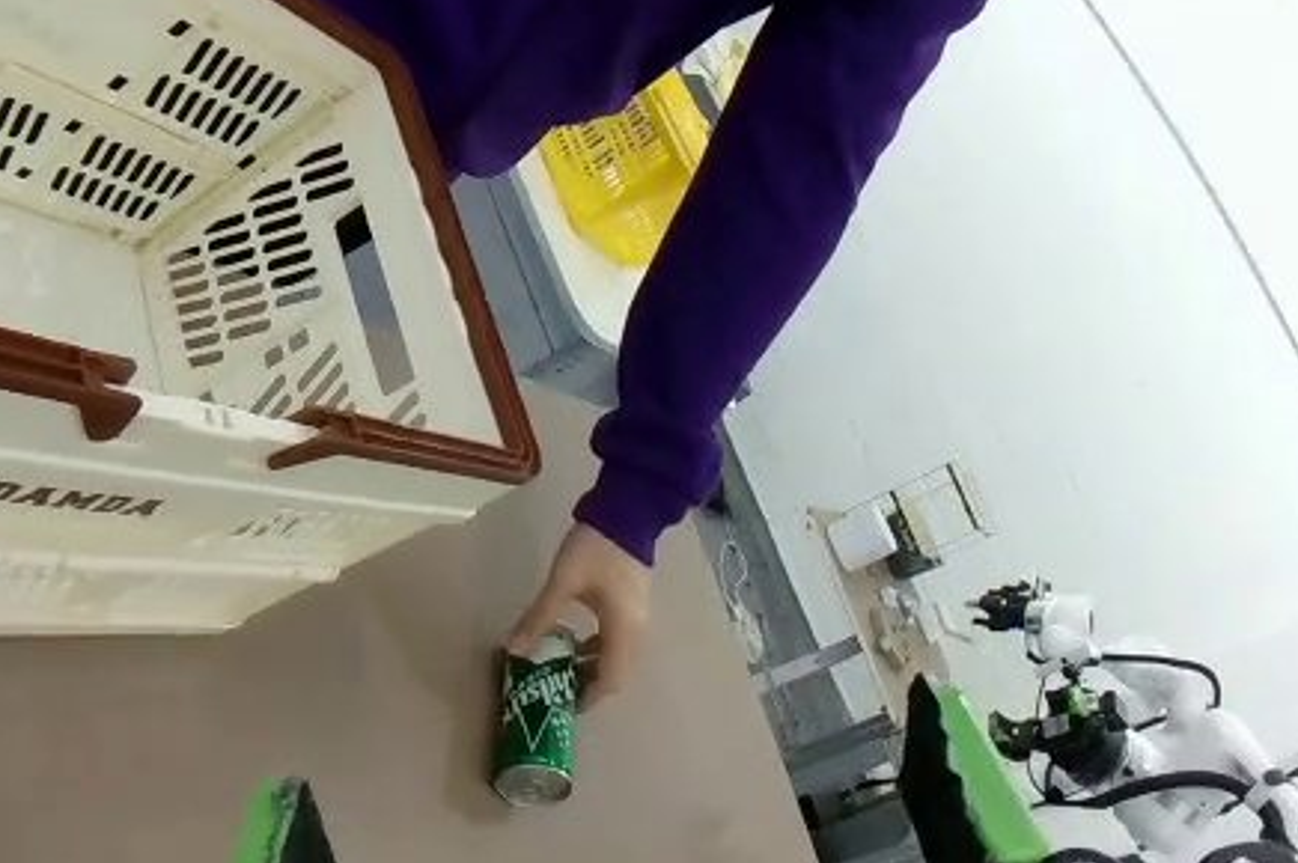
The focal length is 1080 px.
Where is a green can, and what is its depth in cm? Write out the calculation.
Position in the image: (534, 763)
Opposite edges: (531, 806), (542, 636)
Apparent size = √((542 - 531)² + (806 - 636)²) = 170 px
Physical size ≈ 11.5 cm
Distance = focal length · physical size / apparent size = 1080 · 11.5 / 170 = 73.1 cm
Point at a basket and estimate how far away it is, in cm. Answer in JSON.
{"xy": [43, 287], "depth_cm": 52.8}
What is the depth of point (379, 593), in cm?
68.3
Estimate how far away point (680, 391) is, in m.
0.73
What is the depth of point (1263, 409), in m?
3.47
